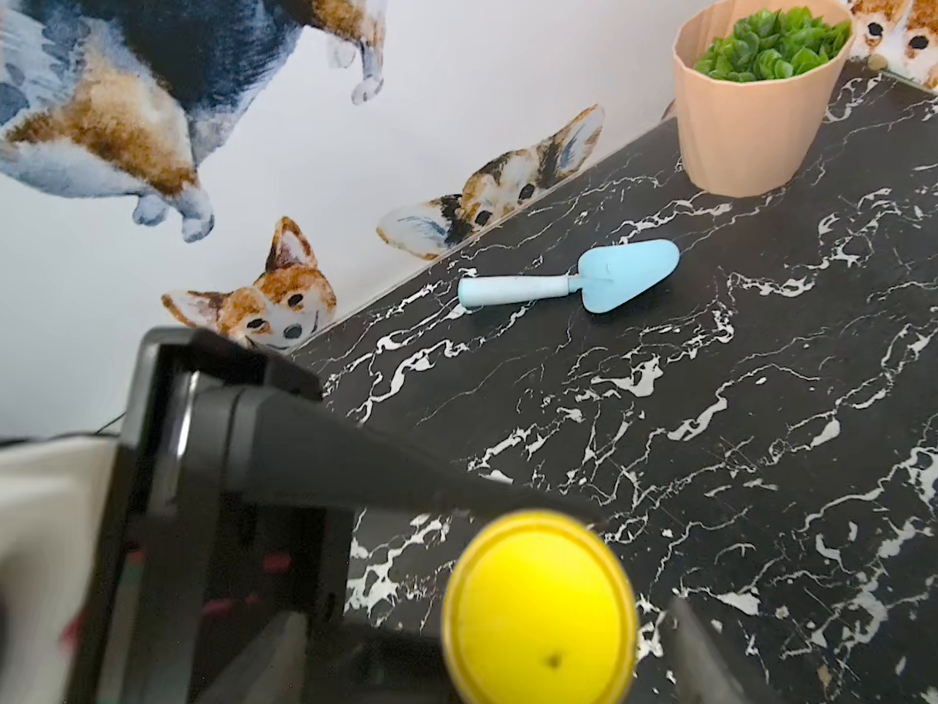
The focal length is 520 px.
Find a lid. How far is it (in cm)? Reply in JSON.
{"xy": [540, 624], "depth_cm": 8.6}
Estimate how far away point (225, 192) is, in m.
0.459
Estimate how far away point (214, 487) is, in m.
0.102
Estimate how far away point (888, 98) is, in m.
0.519
